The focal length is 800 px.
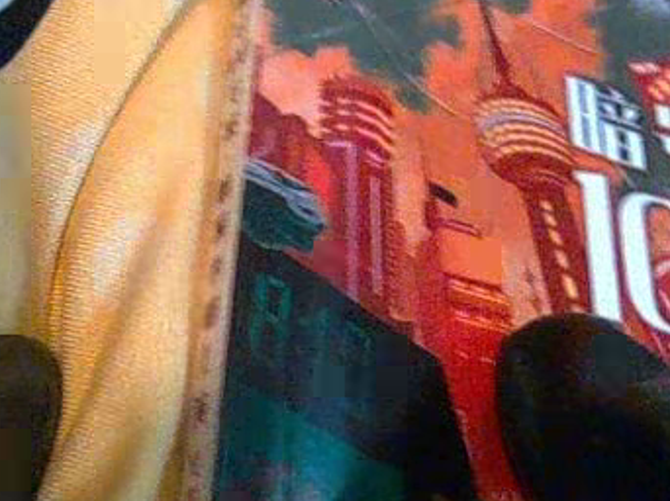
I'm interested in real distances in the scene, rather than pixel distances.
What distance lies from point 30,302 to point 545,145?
0.083 metres

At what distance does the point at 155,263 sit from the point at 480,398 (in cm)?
4.7

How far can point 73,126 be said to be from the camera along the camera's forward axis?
103 mm

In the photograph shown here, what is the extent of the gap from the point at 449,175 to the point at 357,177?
1.6 cm

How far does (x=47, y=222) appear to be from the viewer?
0.100m

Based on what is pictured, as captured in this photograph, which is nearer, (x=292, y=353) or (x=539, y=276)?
(x=292, y=353)

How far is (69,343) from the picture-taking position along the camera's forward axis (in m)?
0.096

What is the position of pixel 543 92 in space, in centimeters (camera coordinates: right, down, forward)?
(3.4, -2.6, 13.7)

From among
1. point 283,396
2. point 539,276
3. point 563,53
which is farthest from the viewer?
point 563,53

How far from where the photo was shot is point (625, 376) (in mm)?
83

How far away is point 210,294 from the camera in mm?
100

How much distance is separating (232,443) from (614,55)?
99mm

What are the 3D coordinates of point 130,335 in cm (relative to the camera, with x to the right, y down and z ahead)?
(-2.6, 1.1, 9.7)

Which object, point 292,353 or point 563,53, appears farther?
point 563,53

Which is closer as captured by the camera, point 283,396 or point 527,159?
point 283,396

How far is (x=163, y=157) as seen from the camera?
10.7 cm

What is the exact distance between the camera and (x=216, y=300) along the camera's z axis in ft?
0.325

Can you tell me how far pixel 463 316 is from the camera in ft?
0.370

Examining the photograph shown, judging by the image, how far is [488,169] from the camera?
4.93 inches

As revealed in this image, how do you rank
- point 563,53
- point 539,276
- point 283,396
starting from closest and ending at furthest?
1. point 283,396
2. point 539,276
3. point 563,53

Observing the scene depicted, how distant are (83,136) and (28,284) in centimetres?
2.1

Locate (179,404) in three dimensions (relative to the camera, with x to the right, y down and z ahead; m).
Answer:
(-0.019, 0.019, 0.095)
